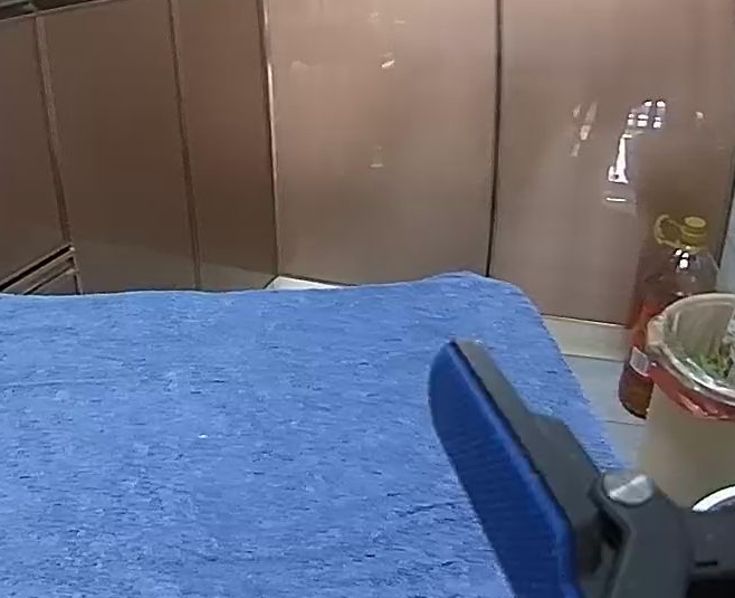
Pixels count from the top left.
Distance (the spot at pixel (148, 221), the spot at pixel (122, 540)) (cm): 68.8
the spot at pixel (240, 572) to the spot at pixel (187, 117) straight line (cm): 83.2
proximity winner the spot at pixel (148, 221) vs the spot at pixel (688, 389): spot at pixel (688, 389)
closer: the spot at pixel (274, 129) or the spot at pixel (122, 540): spot at pixel (122, 540)
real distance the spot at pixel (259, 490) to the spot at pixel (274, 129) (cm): 101.0
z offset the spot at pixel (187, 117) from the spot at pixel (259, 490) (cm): 60.9
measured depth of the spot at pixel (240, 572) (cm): 36.7
